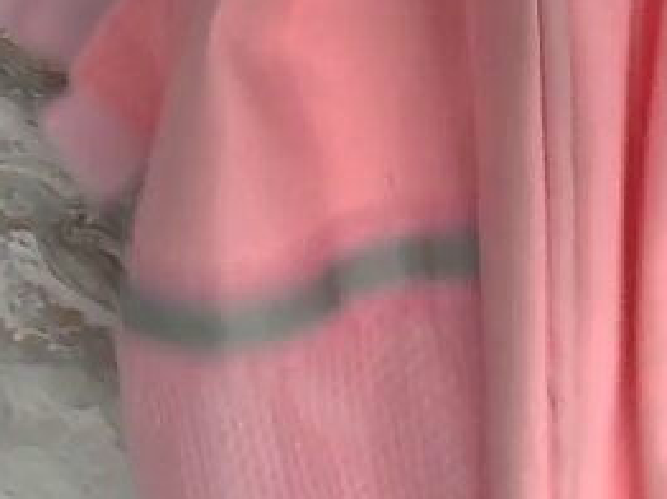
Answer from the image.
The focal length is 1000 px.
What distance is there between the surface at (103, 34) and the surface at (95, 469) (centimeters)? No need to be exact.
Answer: 11 centimeters
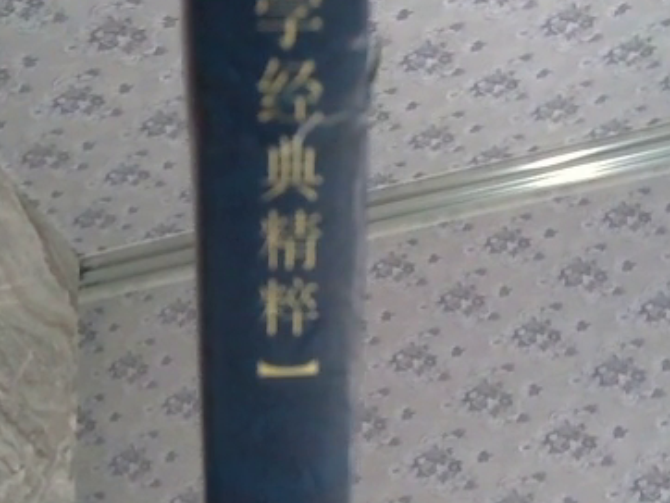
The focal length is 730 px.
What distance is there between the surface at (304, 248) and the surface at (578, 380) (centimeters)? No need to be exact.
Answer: 76 centimeters
